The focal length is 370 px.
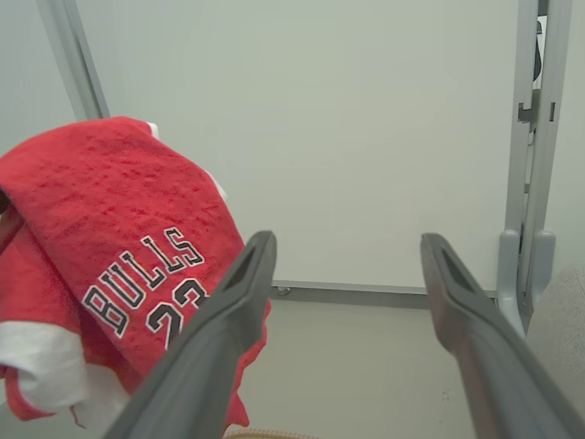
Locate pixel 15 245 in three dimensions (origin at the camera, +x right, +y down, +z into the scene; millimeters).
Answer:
(-131, 12, 184)

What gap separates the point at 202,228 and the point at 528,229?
2.408 feet

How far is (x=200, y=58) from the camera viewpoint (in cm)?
82.5

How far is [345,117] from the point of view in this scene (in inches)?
29.98

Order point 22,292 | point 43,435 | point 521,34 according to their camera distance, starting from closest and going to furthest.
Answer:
point 22,292 → point 521,34 → point 43,435

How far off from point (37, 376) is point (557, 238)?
33.06 inches

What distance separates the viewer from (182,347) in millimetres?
76

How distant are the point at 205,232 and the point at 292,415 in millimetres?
603

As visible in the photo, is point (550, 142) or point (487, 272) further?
point (487, 272)

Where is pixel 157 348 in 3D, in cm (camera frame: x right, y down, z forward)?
(-6.5, 6.3, 18.6)

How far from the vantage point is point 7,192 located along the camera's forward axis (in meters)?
0.18

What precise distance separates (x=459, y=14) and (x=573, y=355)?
22.75 inches

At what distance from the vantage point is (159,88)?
0.89m

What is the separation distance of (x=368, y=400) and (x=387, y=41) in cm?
68.8

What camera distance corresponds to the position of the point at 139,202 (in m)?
0.20

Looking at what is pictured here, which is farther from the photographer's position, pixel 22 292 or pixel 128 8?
pixel 128 8

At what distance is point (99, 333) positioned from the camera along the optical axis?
0.20m

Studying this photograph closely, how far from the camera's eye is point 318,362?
0.80 meters

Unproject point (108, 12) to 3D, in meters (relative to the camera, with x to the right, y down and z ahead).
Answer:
(-0.418, -0.472, 0.859)

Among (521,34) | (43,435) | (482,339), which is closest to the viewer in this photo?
(482,339)

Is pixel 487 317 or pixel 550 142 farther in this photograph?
pixel 550 142

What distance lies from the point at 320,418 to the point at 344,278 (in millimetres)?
338

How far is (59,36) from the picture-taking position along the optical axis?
0.82m
